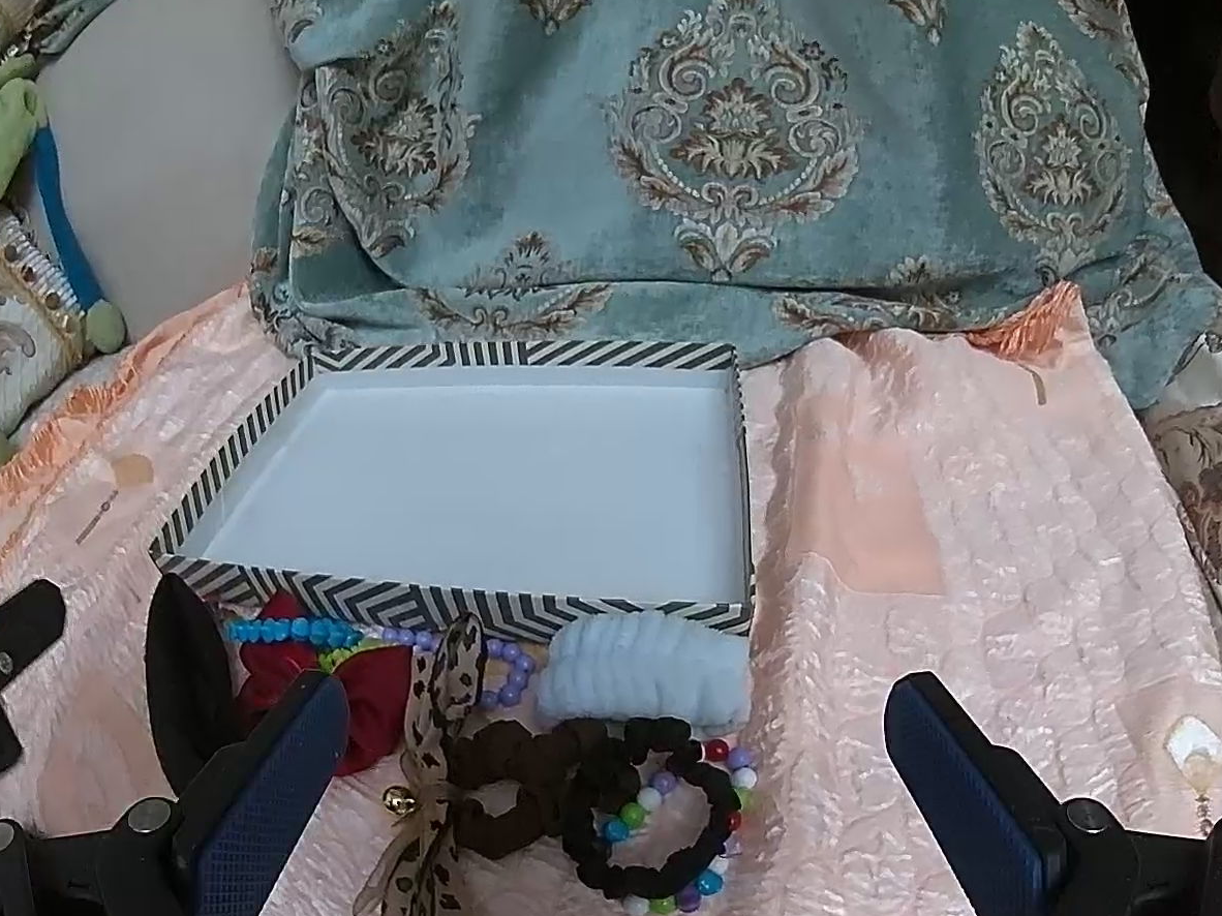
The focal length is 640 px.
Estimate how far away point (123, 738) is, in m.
0.25
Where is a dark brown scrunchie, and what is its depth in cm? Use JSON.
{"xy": [507, 750], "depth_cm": 23.1}
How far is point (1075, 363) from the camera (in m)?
0.42
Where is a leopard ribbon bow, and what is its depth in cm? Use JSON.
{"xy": [415, 881], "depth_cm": 18.8}
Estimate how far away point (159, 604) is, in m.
0.25
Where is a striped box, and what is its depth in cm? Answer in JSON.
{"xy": [231, 586], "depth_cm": 29.7}
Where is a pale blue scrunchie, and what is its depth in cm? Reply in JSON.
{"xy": [610, 666], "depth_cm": 23.8}
